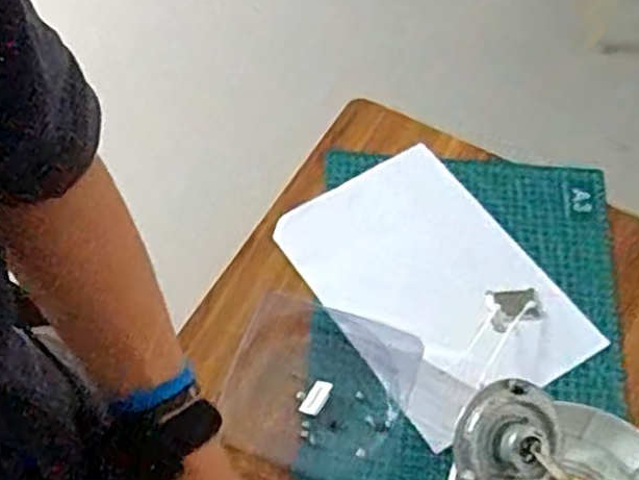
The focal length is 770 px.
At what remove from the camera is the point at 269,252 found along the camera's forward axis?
0.812m

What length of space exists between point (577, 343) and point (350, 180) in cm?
27.8

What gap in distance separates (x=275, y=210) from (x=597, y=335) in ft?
1.114

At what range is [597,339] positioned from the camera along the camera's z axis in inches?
30.38

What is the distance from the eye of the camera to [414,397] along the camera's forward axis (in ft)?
2.412

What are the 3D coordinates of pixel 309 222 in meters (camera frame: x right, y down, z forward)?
(-0.012, -0.018, 0.830)

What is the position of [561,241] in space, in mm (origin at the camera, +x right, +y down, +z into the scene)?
(248, 3, 849)

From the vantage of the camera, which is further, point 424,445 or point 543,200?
point 543,200

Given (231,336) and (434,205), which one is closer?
(231,336)

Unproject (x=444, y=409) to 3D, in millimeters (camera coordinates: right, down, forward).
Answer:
(115, 158, 729)

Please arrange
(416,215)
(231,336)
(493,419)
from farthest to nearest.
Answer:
(416,215) > (231,336) > (493,419)

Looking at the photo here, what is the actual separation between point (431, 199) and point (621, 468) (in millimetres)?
317

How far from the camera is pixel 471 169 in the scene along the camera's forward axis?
0.884m

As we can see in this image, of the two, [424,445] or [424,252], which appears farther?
[424,252]

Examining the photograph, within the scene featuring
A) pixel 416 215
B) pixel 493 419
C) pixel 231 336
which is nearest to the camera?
pixel 493 419

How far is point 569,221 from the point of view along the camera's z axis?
84.9 cm

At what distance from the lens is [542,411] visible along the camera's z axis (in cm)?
67.7

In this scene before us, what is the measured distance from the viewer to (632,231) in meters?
0.851

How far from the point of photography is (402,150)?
0.873 meters

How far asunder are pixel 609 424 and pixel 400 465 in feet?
0.606

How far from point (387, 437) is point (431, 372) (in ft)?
0.263

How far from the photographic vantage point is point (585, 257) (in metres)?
0.837
